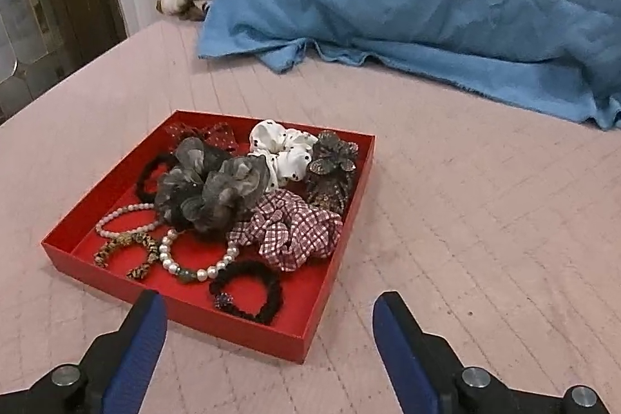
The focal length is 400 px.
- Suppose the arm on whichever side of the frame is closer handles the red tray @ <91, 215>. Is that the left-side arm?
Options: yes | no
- yes
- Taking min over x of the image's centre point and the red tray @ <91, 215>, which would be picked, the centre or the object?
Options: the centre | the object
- the object
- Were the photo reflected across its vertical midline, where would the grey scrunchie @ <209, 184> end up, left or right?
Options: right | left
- right
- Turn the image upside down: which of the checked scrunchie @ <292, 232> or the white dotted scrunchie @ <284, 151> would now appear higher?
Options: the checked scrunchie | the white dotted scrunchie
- the checked scrunchie
